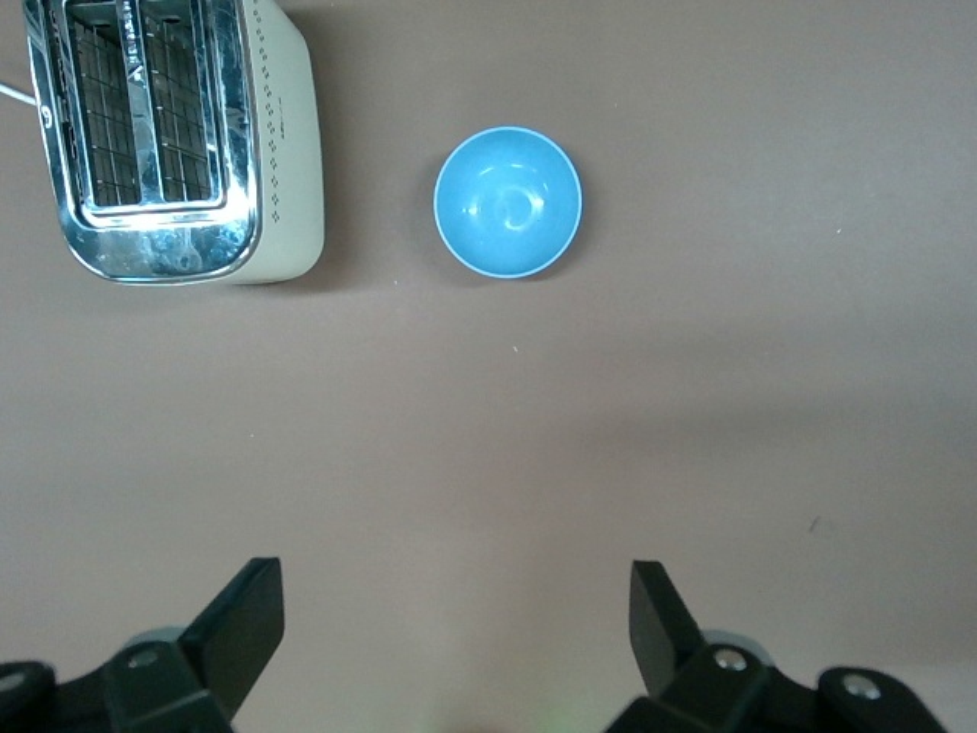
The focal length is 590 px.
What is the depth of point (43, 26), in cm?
41.4
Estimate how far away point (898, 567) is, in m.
0.627
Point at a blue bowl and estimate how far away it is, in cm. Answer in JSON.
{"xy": [507, 191], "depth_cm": 56.8}
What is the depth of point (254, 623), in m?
0.134
